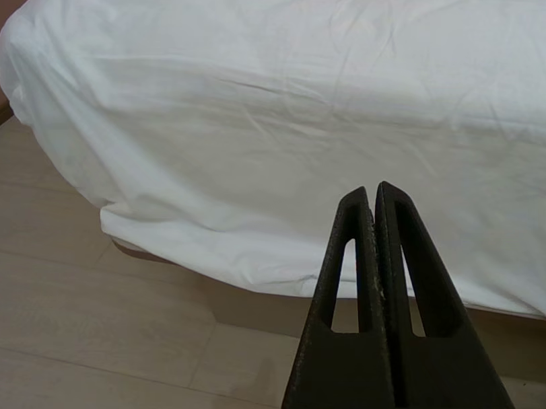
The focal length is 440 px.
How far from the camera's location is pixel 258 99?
0.429 m

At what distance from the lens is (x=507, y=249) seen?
0.425m

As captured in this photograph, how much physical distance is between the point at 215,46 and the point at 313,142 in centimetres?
13.1

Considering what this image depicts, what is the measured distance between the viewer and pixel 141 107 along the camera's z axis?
47.9 centimetres

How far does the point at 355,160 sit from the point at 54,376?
680 millimetres

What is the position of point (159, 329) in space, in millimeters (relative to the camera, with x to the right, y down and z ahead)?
(-208, 233, 845)

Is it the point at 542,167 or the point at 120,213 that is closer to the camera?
the point at 542,167

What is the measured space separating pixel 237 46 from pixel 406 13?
16.5 cm

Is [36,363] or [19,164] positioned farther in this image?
[19,164]

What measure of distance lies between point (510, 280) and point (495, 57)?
231 mm

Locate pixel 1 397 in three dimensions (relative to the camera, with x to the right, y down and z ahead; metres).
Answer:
(-0.449, 0.324, 0.789)

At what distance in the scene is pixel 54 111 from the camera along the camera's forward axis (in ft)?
1.750

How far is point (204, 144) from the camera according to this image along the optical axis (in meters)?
0.484

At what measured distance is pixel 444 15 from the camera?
1.335 feet

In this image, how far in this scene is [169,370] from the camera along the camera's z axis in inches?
30.93

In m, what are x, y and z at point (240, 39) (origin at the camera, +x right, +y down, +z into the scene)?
(-0.030, -0.158, 0.437)

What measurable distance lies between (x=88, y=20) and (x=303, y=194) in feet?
0.946

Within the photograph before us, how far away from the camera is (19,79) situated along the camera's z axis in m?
0.518

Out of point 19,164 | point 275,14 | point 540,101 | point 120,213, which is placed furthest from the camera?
point 19,164

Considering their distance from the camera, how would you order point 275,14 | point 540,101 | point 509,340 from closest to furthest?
point 540,101
point 275,14
point 509,340

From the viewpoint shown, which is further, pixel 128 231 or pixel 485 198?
pixel 128 231

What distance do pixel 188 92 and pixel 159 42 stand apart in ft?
0.199

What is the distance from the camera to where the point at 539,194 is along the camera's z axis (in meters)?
0.379
